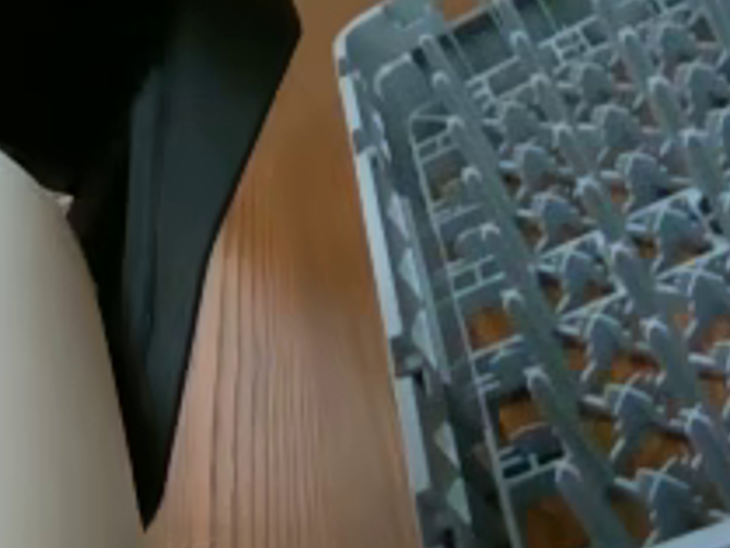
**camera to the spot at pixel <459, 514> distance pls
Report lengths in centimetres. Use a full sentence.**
In this image, the depth of the spot at pixel <459, 514> is roughly 51 centimetres.

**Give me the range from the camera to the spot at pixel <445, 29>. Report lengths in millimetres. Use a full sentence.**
The spot at pixel <445, 29> lies at roughly 803 millimetres from the camera.

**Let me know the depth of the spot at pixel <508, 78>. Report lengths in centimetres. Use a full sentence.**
Along the camera's viewing axis, the spot at pixel <508, 78> is 79 centimetres out.

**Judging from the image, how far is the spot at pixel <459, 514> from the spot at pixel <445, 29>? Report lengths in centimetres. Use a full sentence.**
In the real scene, the spot at pixel <459, 514> and the spot at pixel <445, 29> are separated by 40 centimetres, point to point.

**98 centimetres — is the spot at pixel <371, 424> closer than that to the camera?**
yes

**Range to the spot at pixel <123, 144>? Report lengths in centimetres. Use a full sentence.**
Measured from the camera, the spot at pixel <123, 144> is 16 centimetres away.

